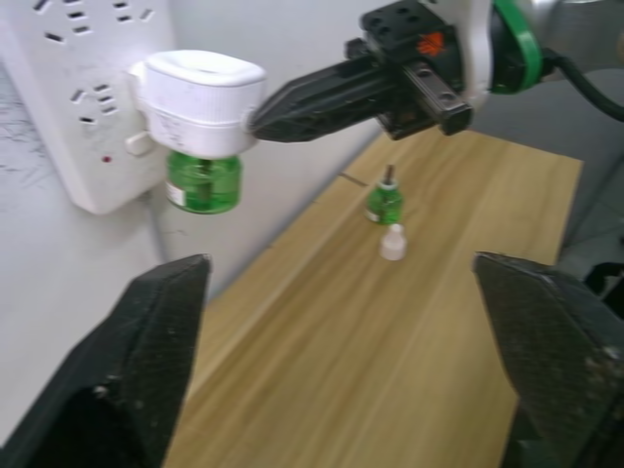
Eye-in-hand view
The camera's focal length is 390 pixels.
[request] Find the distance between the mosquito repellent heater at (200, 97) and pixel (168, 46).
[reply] Best guess: 7.2 cm.
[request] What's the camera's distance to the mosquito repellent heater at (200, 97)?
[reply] 17.2 cm from the camera.
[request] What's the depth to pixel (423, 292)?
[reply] Somewhere near 41.6 cm.
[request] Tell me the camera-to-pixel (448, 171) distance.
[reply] Maybe 57.2 cm.
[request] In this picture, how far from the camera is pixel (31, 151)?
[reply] About 21.1 cm.
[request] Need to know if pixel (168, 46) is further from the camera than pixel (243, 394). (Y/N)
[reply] N.
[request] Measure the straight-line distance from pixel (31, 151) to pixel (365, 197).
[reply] That's roughly 40.3 cm.
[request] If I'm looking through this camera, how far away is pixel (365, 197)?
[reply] It's 54.1 cm away.
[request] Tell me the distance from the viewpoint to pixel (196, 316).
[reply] It's 9.2 cm away.
